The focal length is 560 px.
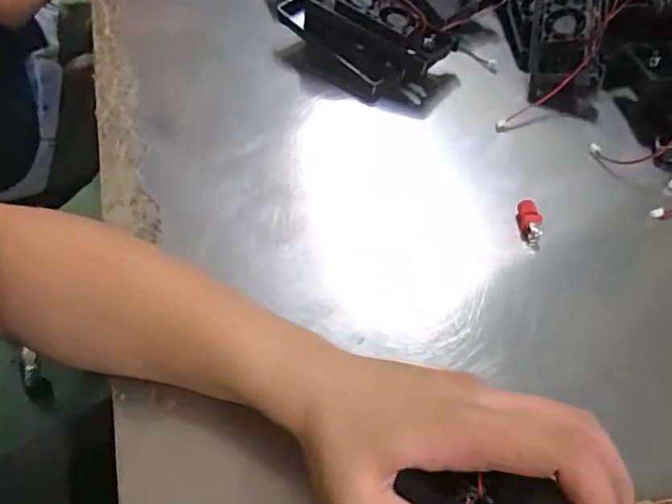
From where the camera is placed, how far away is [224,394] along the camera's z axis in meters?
0.31

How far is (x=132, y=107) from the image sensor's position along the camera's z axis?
1.756 ft

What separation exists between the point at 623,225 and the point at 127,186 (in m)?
0.41

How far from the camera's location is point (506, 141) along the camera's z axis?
20.06 inches

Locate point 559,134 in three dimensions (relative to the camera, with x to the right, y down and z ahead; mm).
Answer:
(209, -109, 521)

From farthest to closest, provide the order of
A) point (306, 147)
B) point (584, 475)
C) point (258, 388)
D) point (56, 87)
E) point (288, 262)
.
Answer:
point (56, 87) > point (306, 147) > point (288, 262) > point (258, 388) > point (584, 475)

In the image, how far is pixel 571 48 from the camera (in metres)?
0.53

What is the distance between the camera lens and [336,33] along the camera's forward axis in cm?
55.4

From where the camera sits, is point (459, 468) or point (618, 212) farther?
point (618, 212)

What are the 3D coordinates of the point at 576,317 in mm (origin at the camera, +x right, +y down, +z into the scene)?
(220, 60, 505)

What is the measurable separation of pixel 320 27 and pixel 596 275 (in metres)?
0.35

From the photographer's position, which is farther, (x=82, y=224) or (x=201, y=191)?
(x=201, y=191)

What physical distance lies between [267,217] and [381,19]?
23.8 cm

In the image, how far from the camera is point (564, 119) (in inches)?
21.11

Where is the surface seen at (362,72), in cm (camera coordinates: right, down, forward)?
(2.6, -17.4, 55.0)

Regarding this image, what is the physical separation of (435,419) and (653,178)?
355 millimetres

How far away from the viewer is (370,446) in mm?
238

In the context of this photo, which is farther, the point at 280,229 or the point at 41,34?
the point at 41,34

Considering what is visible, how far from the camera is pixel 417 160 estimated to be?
0.50m

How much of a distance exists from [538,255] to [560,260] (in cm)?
2.1

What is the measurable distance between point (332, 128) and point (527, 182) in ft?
0.59

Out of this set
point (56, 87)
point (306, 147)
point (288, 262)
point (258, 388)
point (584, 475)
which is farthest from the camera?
point (56, 87)

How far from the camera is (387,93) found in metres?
0.55
